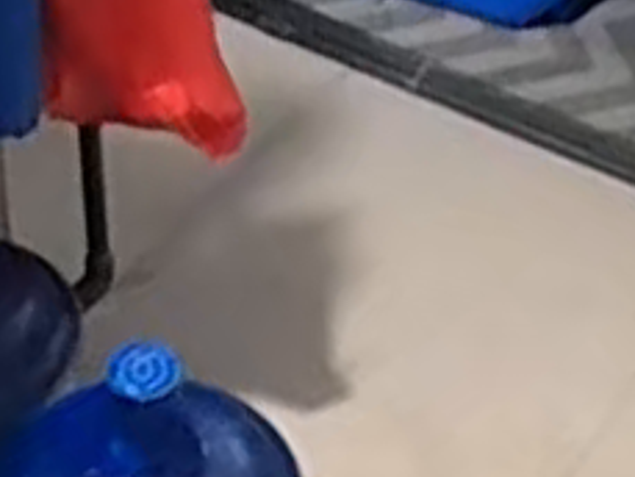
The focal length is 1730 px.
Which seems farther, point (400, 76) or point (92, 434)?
point (400, 76)

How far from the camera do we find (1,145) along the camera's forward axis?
1586 millimetres

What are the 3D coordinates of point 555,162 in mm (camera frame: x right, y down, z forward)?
(294, -94, 2144)

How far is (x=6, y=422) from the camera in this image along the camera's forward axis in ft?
4.76

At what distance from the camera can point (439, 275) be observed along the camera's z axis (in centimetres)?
206.0

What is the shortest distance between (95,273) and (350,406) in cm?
32.8

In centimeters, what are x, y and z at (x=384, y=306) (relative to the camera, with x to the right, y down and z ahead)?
(7.8, 7.9, 203.8)

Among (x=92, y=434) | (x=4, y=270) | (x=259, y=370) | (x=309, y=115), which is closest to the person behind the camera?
(x=92, y=434)

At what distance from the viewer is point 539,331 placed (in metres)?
2.03

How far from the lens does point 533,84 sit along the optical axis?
7.641 ft

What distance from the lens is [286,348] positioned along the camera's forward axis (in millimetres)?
1992

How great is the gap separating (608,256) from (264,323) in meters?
0.42

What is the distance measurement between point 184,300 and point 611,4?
32.76 inches

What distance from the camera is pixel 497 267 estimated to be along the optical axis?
2.06m

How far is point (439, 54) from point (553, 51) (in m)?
0.16

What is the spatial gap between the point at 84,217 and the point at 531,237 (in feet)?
1.94

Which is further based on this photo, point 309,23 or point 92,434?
point 309,23

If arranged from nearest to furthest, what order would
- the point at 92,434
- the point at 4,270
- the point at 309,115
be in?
the point at 92,434, the point at 4,270, the point at 309,115

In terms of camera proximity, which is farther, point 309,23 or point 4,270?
point 309,23

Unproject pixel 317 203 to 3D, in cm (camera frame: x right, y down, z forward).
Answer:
(0.0, -4.2, 211.8)

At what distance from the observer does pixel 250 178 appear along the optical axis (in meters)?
2.14

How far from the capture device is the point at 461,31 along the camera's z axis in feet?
7.93

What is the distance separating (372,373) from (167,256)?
276 mm
